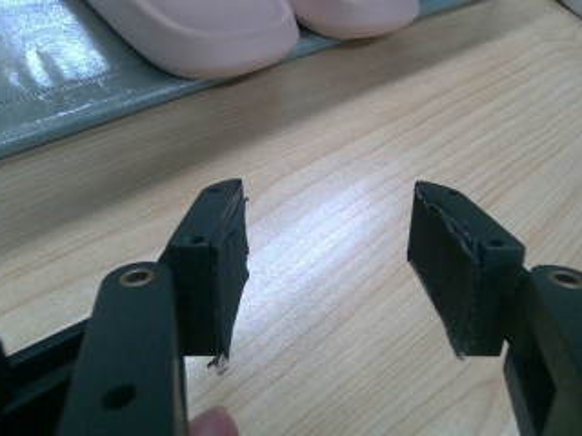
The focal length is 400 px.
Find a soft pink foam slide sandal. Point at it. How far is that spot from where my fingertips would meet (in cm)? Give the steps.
Where the fingertips would meet: pixel (339, 225), depth ≈ 11.2 cm
Soft pink foam slide sandal: pixel (206, 39), depth ≈ 18.6 cm
Forward = object depth − fingertip depth = 18.6 − 11.2 = 7.4 cm
Right of the fingertips ≈ -5.6 cm
Down from the fingertips ≈ -8.7 cm
Straight-line distance = √(forward² + right² + down²) = √(7.4² + (-5.6)² + (-8.7)²) = 12.7 cm
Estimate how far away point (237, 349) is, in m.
0.150
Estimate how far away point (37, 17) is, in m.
0.213
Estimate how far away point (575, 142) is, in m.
0.272
